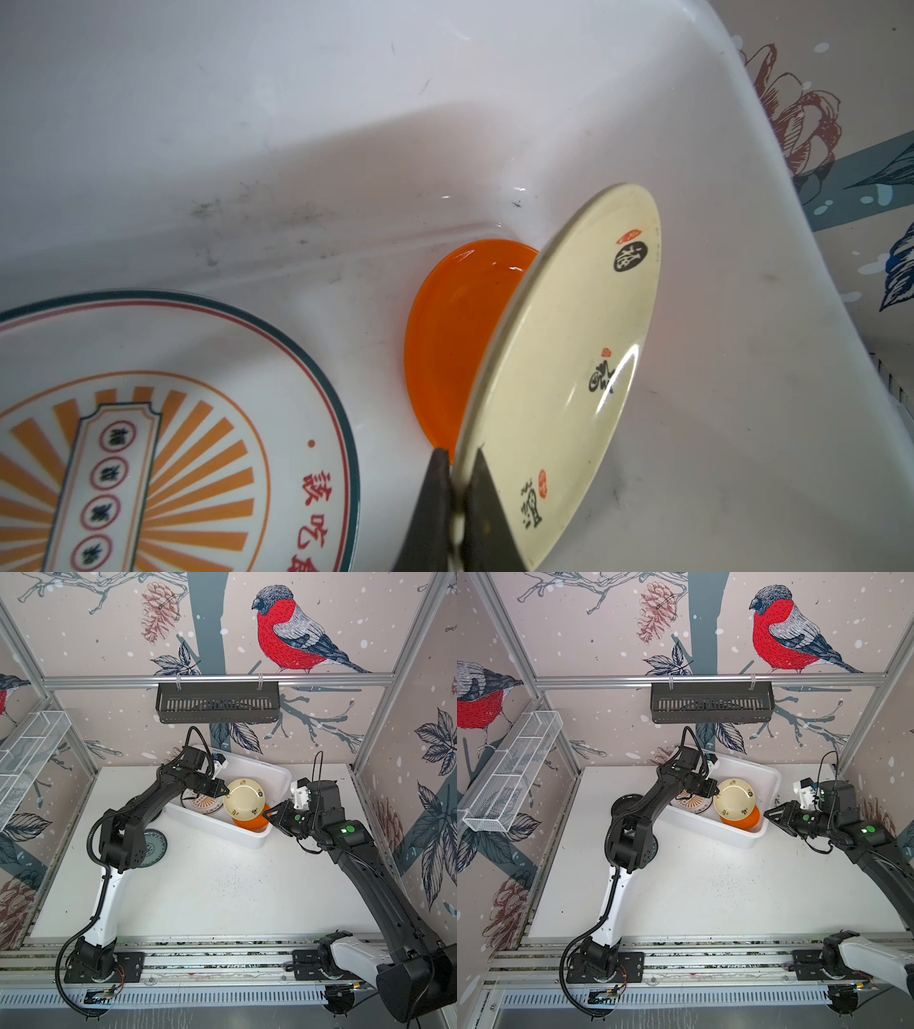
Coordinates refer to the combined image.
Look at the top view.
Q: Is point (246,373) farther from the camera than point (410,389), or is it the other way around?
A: Point (410,389)
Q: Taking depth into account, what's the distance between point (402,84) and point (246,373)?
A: Around 6 inches
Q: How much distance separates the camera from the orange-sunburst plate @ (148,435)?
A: Around 5 inches
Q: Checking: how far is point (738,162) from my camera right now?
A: Around 7 inches
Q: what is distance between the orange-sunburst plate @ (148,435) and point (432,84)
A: Around 7 inches
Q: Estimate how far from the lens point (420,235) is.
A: Around 9 inches
